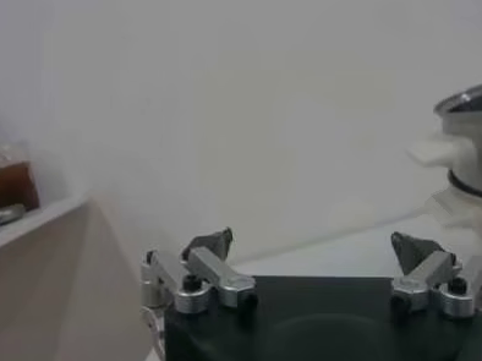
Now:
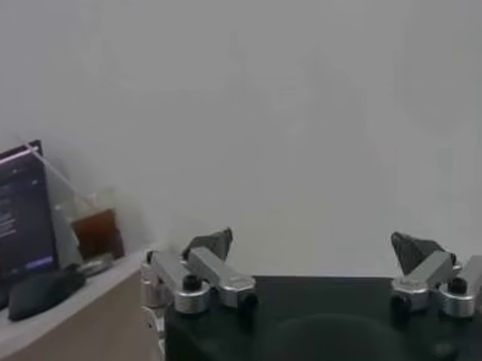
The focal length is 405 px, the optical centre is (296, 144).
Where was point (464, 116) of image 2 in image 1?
[364, 89]
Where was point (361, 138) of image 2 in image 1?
[271, 104]
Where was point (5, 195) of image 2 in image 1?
out of view
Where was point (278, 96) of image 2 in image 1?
[194, 59]
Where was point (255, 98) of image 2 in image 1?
[172, 60]
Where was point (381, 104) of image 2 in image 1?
[290, 73]
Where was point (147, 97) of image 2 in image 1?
[63, 52]
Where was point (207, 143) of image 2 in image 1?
[124, 101]
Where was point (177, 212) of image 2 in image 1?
[94, 167]
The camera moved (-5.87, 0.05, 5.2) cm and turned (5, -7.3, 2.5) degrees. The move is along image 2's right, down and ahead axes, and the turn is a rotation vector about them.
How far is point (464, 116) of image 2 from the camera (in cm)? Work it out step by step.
Match in image 1: (364, 89)
Lens distortion: small
With the camera's turn undone = (364, 89) rotated by (-5, 7.3, -2.5) degrees = (416, 119)
Parallax in x = 416 − 464 = -48 px
Pixels from centre = 416 − 296 = 120 px
Depth = (focal length × move right − pixels from centre × move ahead) ÷ parallax = (405 × (-5.87) − 120 × 5.2) ÷ (-48) = (-2377.35 − 624) ÷ (-48) = -3001.35 ÷ (-48) = 62.5 cm
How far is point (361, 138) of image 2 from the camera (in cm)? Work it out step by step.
Match in image 1: (271, 104)
Lens distortion: small
With the camera's turn undone = (271, 104) rotated by (-5, 7.3, -2.5) degrees = (322, 140)
Parallax in x = 322 − 361 = -39 px
Pixels from centre = 322 − 296 = 26 px
Depth = (focal length × move right − pixels from centre × move ahead) ÷ parallax = (405 × (-5.87) − 26 × 5.2) ÷ (-39) = (-2377.35 − 135.2) ÷ (-39) = -2512.55 ÷ (-39) = 64.4 cm
